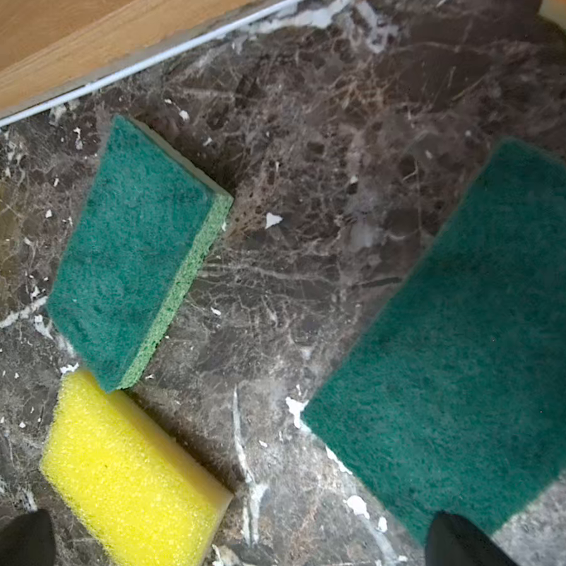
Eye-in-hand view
[request] Sorting by position in the frame with the lowest in the image listed first, which of the yellow sponge at [135, 488] or the dark green sponge at [532, 336] comes first?
[reply] the yellow sponge
[request] If a sonar at the camera pinged, whose echo would come back last, the yellow sponge at [135, 488] or the dark green sponge at [532, 336]?
[reply] the yellow sponge
[request] If the photo were rotated 180 degrees, which side of the yellow sponge at [135, 488] would the dark green sponge at [532, 336] be on, right or left?
[reply] left
[request] If every pixel's x is replaced by image width minus x, does the yellow sponge at [135, 488] then sit to the right or left of the dark green sponge at [532, 336]?
[reply] right
[request] Would the yellow sponge at [135, 488] need a longer hook than the dark green sponge at [532, 336] to pull it in to the camera?
[reply] yes
[request] If a waterline drawn on the image rose steadily from its bottom edge, which of the yellow sponge at [135, 488] or the dark green sponge at [532, 336] would it reach first?
[reply] the yellow sponge
